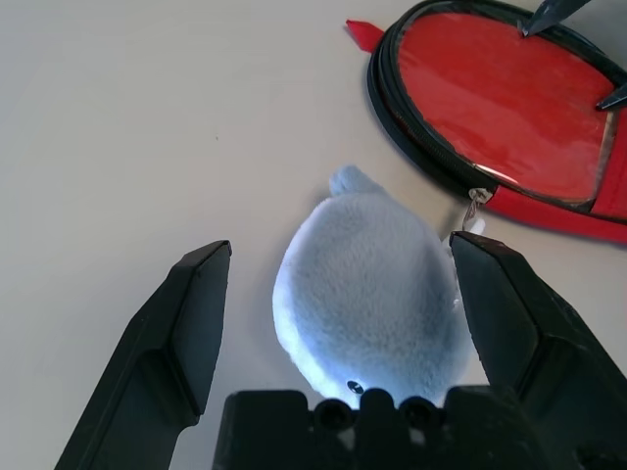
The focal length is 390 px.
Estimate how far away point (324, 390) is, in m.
0.131
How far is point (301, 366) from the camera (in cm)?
13.5
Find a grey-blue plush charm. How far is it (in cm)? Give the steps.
Position in the image: (368, 307)
Edge pixels: (291, 244), (459, 375)
Apparent size = sqrt((459 - 291)^2 + (375 - 244)^2) = 213 px
Real size: about 7.4 cm
Distance = focal length * real size / apparent size = 390 * 7.4 / 213 = 13.5 cm
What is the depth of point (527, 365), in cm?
8.0
